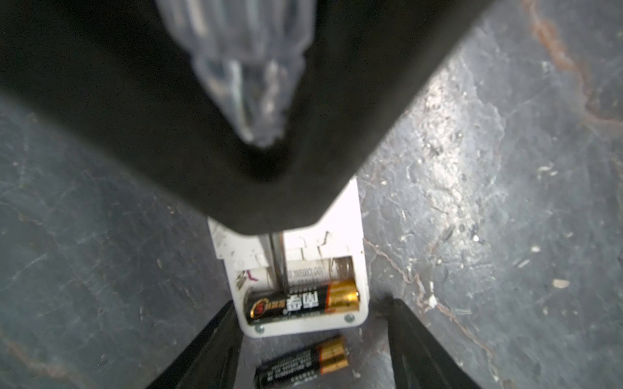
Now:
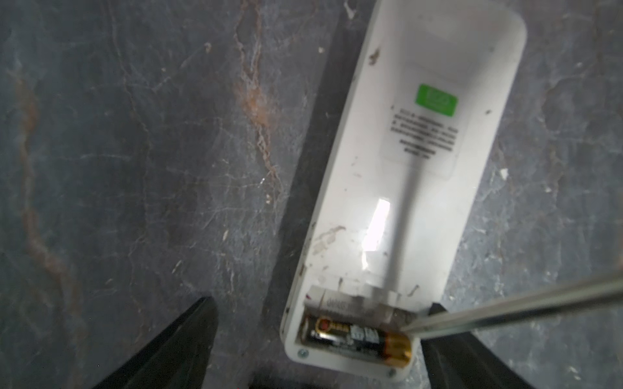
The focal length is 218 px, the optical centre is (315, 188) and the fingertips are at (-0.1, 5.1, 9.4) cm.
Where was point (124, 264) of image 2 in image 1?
[103, 337]
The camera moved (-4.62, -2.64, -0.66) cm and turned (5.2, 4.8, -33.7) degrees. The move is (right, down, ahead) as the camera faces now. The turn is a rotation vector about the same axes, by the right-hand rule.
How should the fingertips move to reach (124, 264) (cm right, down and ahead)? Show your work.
Match in image 1: (103, 337)
Lens distortion: small
Without the rotation = (103, 337) rotated by (-5.2, -4.8, 33.7) degrees = (-9, 210)
Shift in x = -9 − 124 = -133 px
Pixels from centre = -9 − 315 = -324 px
Depth = (focal length × move right − pixels from centre × move ahead) ÷ shift = (218 × (-4.62) − (-324) × (-0.66)) ÷ (-133) = (-1007.16 − 213.84) ÷ (-133) = -1221 ÷ (-133) = 9.2 cm
Right of the camera ≈ -8.1 cm
Down from the camera ≈ 3.0 cm
Offset = (right, down, depth) − fingertips = (-8.1, 3.0, 9.2) − (-0.1, 5.1, 9.4) = (-8.0, -2.1, -0.2) cm
Is that point where the fingertips would close? no
